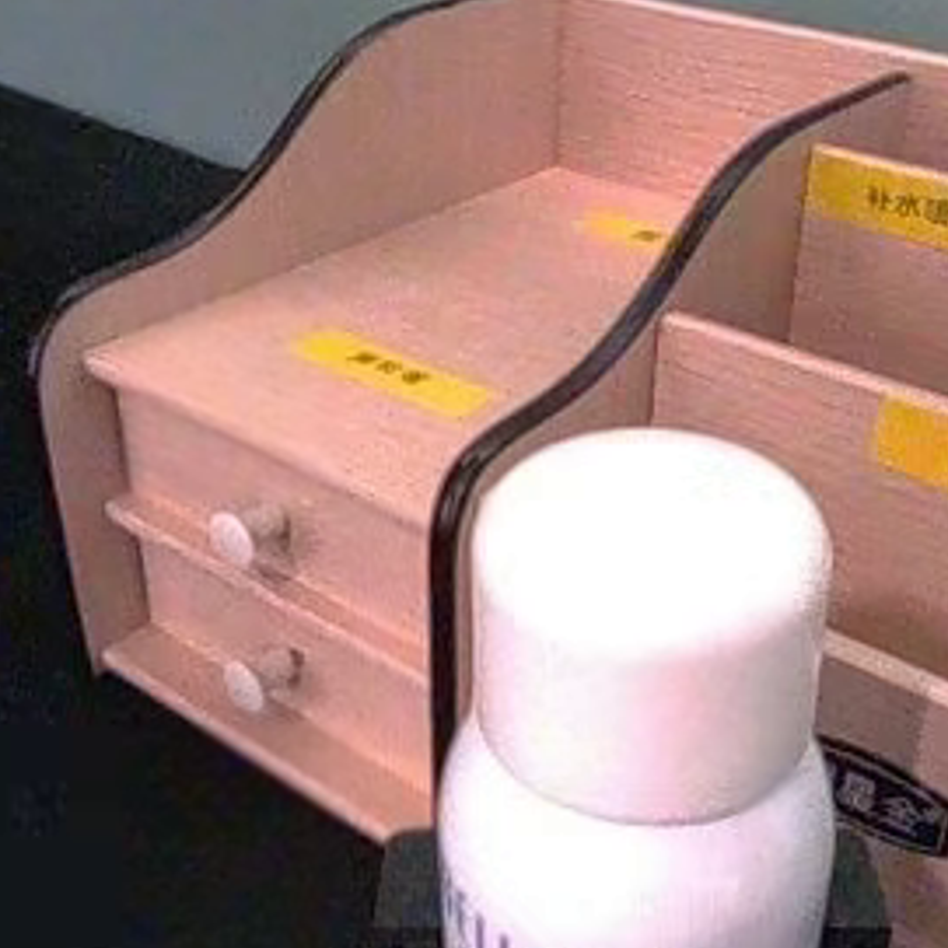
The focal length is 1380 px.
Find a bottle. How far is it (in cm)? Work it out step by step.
Position in the image: (634, 809)
Edges: (442, 795), (827, 795)
Apparent size = 827 - 442 = 385 px
True size ~ 3.8 cm
Depth = focal length * true size / apparent size = 1380 * 3.8 / 385 = 13.6 cm
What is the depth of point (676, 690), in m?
0.117
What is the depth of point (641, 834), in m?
0.125
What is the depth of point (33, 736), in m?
0.313
